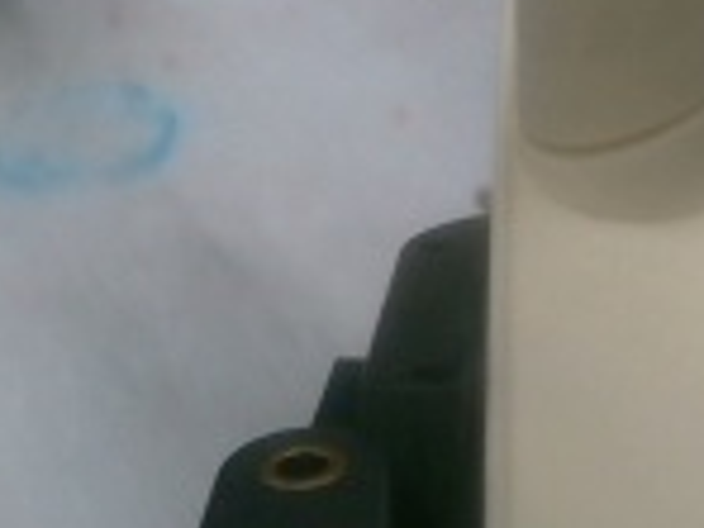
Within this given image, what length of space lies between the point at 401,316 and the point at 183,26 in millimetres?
254

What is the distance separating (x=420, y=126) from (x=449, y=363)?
0.697 ft

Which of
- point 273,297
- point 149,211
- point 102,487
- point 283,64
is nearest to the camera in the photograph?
point 102,487

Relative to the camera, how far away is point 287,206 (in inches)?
10.71

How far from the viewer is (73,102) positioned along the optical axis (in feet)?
1.005

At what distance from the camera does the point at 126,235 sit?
0.885 ft

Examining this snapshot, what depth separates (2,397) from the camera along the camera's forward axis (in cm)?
24.1

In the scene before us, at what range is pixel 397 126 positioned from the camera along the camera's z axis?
291mm

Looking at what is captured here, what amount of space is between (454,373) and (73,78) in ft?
0.837

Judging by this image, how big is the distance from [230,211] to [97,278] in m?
0.036

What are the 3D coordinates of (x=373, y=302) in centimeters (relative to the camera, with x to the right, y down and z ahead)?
(0.6, 0.9, 24.9)

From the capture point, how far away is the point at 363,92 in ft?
0.988

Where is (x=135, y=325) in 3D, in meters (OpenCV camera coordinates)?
(-0.048, 0.014, 0.250)

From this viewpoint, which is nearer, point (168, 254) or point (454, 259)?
point (454, 259)

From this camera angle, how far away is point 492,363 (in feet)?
0.285

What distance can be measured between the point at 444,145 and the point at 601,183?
190 millimetres

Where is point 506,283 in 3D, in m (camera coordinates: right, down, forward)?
(0.014, 0.002, 0.092)

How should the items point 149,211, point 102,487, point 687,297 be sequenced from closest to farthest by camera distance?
point 687,297
point 102,487
point 149,211

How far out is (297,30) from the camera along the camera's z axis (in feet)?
1.059

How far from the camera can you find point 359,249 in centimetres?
26.0

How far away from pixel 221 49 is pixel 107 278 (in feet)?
0.297

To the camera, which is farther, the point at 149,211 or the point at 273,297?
the point at 149,211
